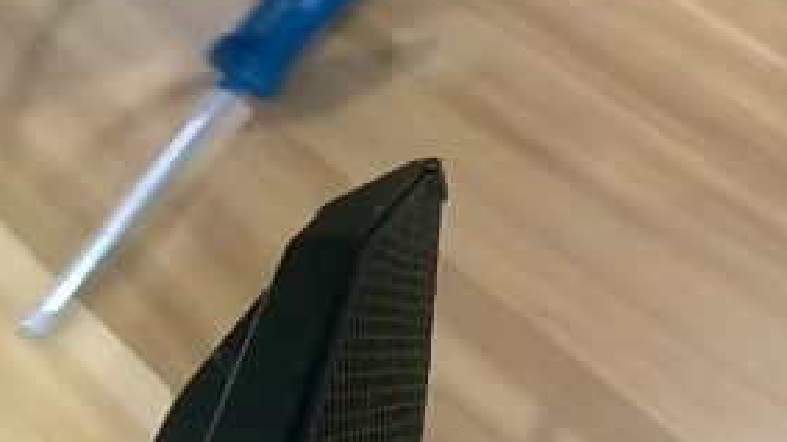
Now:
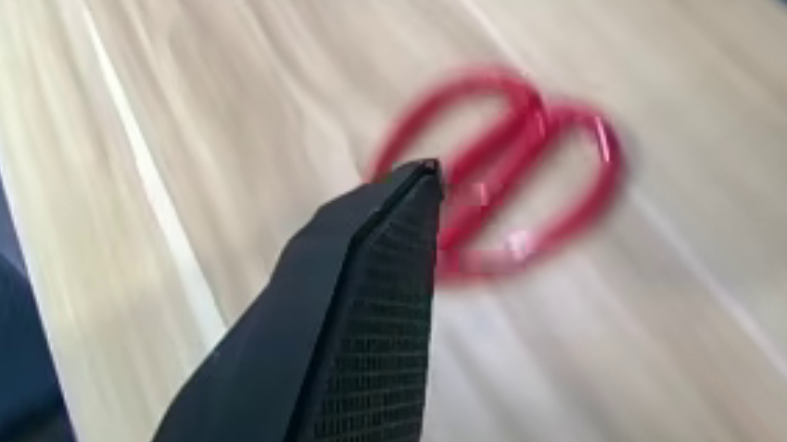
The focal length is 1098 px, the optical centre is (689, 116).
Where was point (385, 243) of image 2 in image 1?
on the gripper
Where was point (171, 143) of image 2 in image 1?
out of view
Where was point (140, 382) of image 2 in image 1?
out of view
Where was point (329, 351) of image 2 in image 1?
on the gripper
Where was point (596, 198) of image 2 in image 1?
out of view
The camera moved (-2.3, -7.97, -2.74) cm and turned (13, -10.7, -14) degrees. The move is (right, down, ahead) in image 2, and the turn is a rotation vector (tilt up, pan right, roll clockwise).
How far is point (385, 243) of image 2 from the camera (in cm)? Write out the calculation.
Same point in image 1: it moves with the camera, so can't triangulate
Depth by eye ~ 10.8 cm
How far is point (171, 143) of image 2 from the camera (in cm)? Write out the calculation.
Same point in image 1: out of view, so can't triangulate
Depth by eye ~ 41.1 cm
